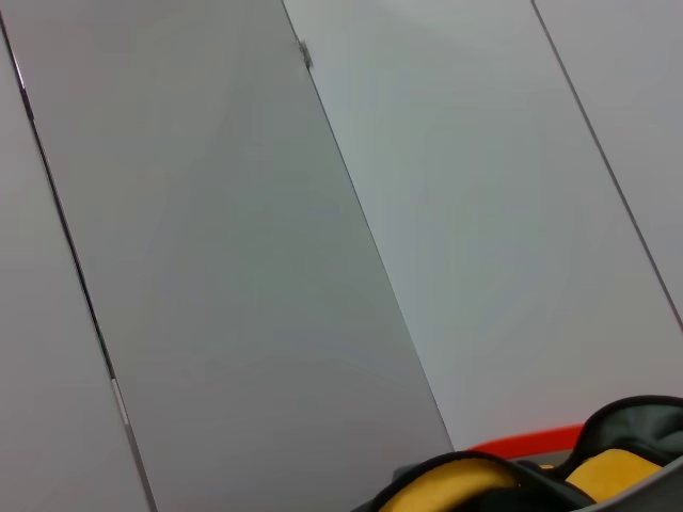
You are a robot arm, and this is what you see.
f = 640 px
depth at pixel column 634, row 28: 65.4 centimeters
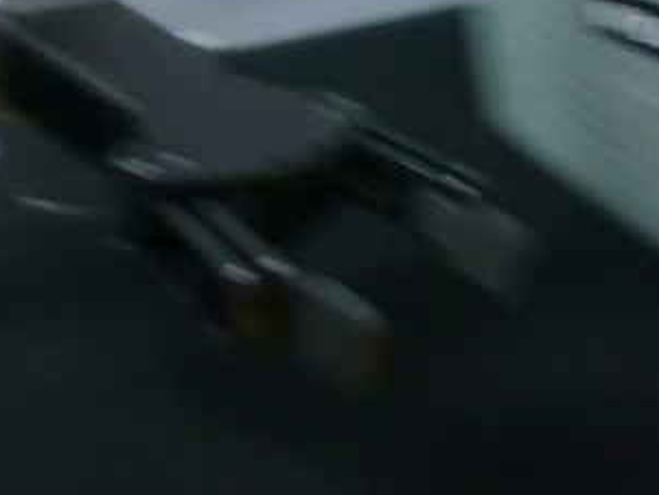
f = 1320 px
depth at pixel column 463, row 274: 54.3 centimeters
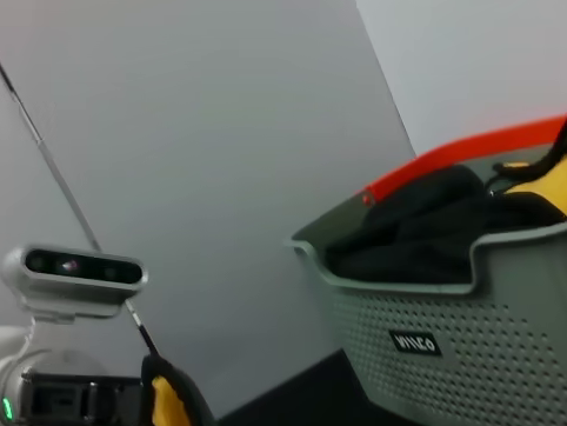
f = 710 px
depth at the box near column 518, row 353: 49.1 centimeters
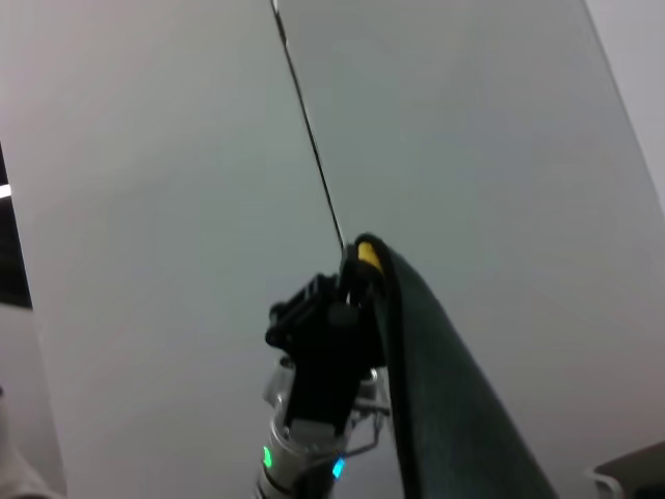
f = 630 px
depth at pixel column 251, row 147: 77.8 centimeters
